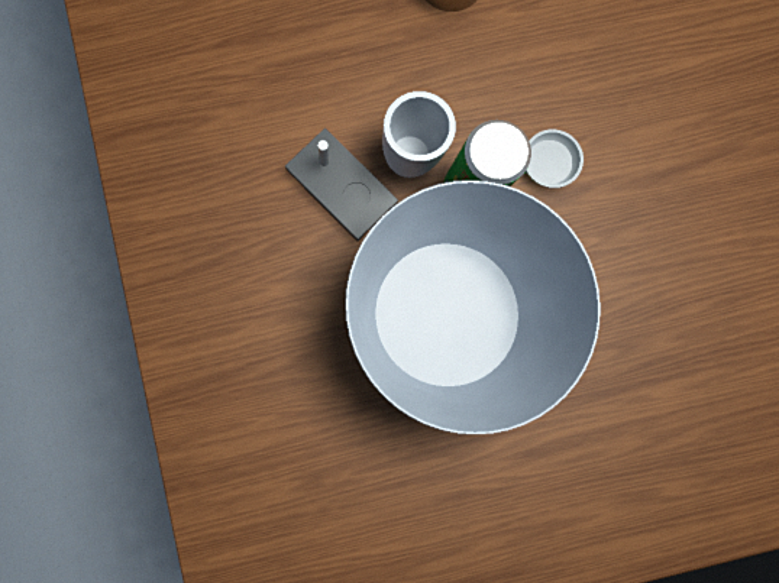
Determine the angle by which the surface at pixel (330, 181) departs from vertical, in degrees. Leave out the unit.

90

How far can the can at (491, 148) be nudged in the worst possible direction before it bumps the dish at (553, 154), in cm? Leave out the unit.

2.6

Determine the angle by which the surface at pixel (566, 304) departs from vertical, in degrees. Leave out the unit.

11

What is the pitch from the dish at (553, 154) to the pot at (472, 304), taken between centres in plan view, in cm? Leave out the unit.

18.0

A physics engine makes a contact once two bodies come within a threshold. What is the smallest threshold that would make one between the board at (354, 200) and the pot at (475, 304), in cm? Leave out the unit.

3.7

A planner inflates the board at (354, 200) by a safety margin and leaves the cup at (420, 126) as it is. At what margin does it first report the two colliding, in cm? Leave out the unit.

1.7

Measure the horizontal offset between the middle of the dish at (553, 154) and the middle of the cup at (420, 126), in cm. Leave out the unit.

13.6

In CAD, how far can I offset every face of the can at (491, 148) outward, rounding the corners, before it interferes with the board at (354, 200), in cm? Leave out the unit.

4.6

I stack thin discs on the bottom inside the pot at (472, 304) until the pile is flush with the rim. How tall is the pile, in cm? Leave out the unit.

13.9

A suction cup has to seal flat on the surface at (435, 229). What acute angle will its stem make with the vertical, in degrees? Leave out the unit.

78

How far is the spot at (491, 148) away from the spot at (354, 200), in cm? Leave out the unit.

16.3

